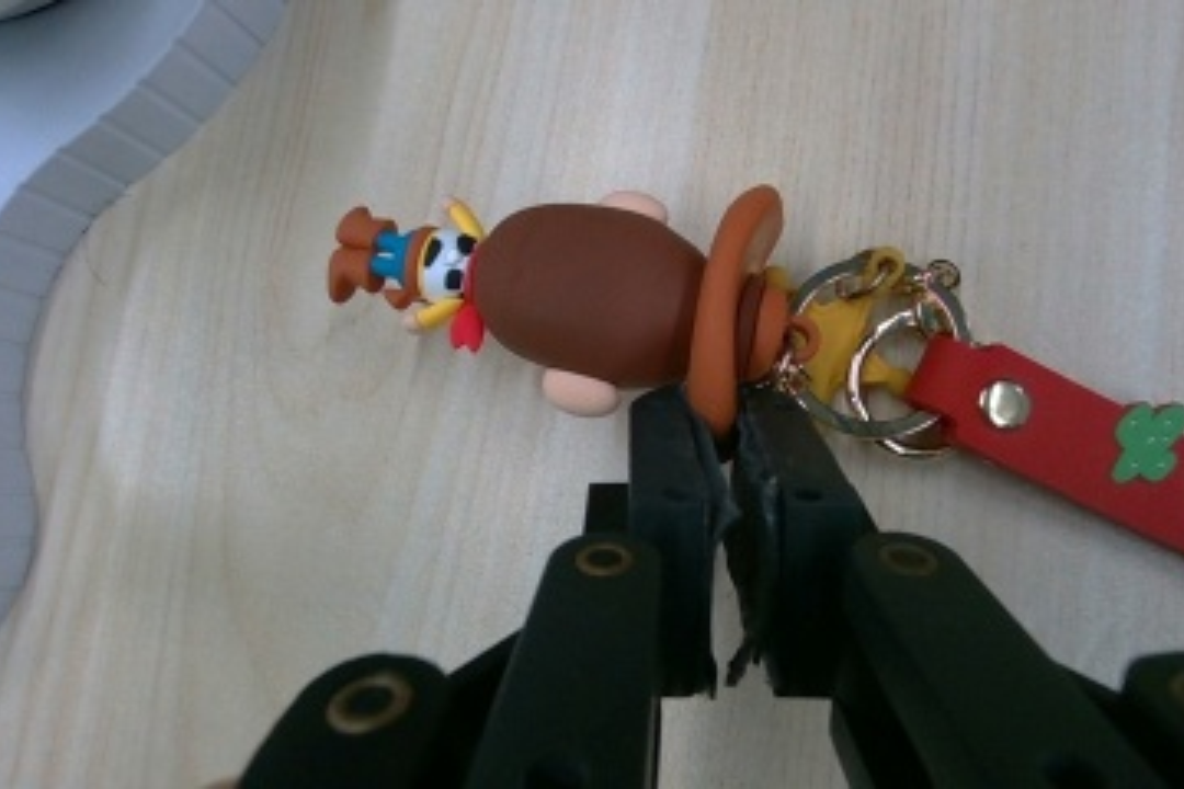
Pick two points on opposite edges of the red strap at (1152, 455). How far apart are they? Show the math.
Physical size ≈ 1.8 cm
Edges: (1121, 520), (1177, 405)
Size in pixels = sqrt((1177 - 1121)^2 + (520 - 405)^2) = 128 px
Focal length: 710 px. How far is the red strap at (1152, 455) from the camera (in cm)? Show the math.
Depth = focal length * physical size / size in pixels = 710 * 1.8 / 128 = 10.0 cm
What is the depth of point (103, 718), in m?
0.131
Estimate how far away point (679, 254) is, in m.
0.085
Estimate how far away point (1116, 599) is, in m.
0.108
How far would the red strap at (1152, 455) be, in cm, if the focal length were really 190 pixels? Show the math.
Depth = focal length * physical size / size in pixels = 190 * 1.8 / 128 = 2.7 cm
